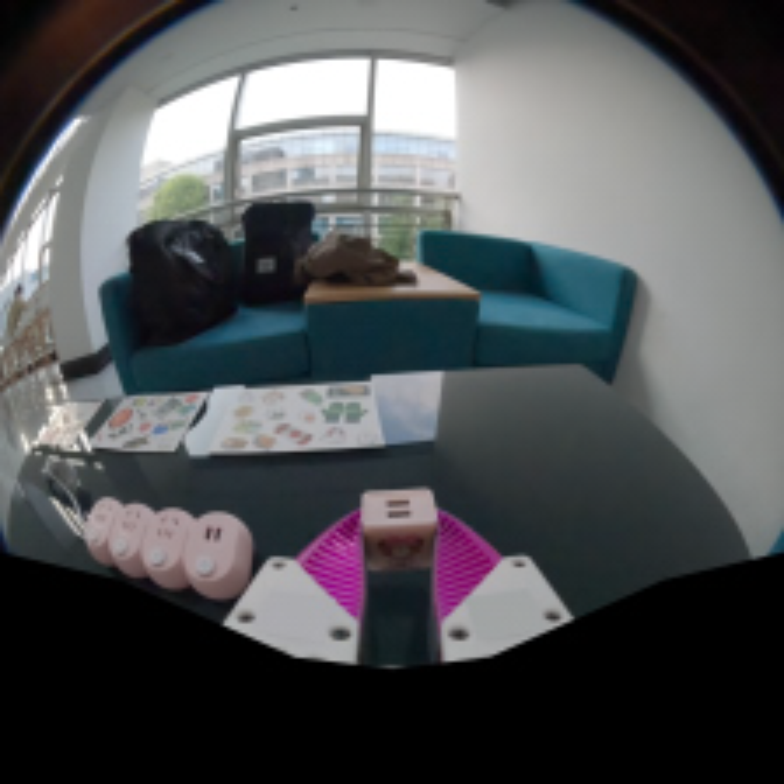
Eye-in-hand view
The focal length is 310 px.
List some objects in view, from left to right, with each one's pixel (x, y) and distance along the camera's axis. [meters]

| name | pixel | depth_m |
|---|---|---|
| white sticker sheet | [141, 421] | 0.347 |
| black backpack | [183, 271] | 0.682 |
| teal sofa | [264, 344] | 0.732 |
| black backpack | [278, 236] | 0.998 |
| white sticker sheet | [285, 418] | 0.377 |
| brown cloth jacket | [337, 257] | 0.766 |
| wooden side table | [428, 323] | 0.781 |
| teal sofa | [540, 302] | 1.190 |

